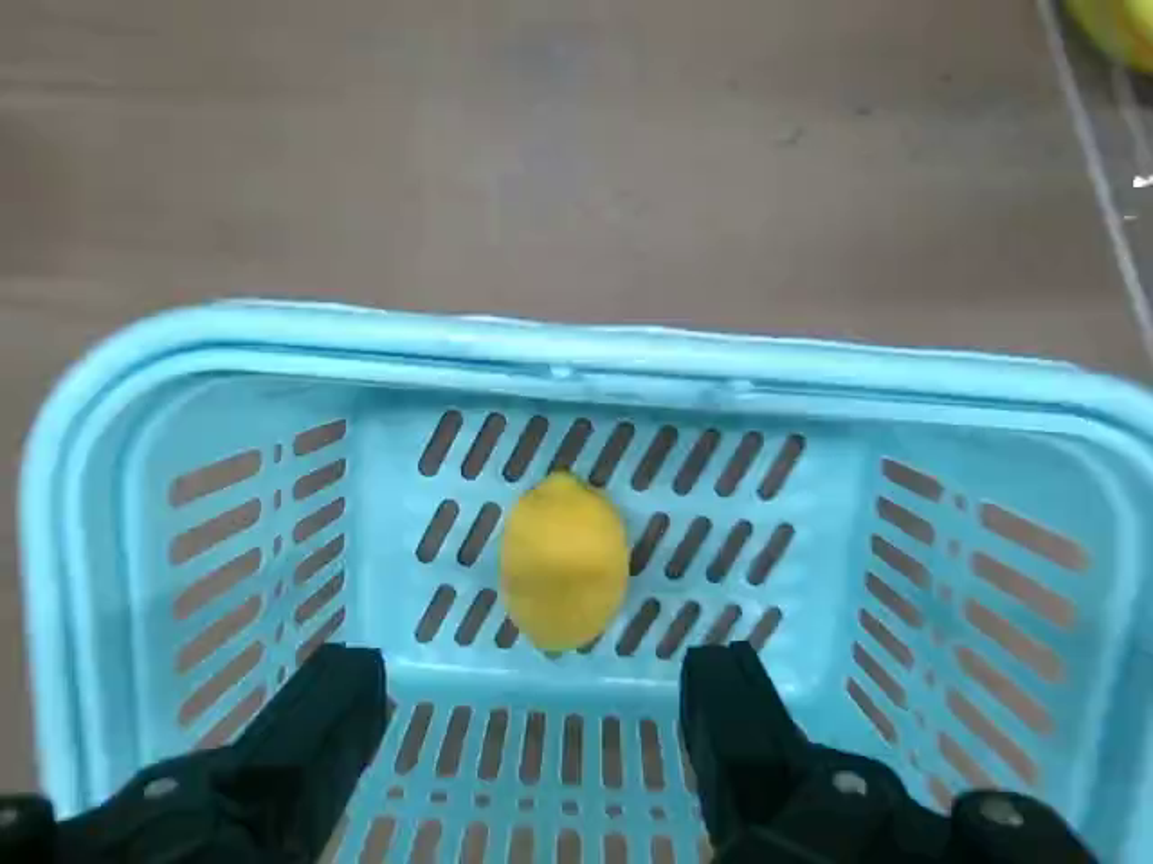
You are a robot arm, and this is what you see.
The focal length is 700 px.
The estimated length of the yellow fruit located at x=562, y=544 is 83 mm.
The 3D distance between the yellow fruit located at x=562, y=544 and the blue basket located at x=262, y=481 comes to 125 mm.
Measured from the camera, the closer of the yellow fruit located at x=562, y=544 and the blue basket is the blue basket.
In reality, the yellow fruit located at x=562, y=544 is 59 mm wide.
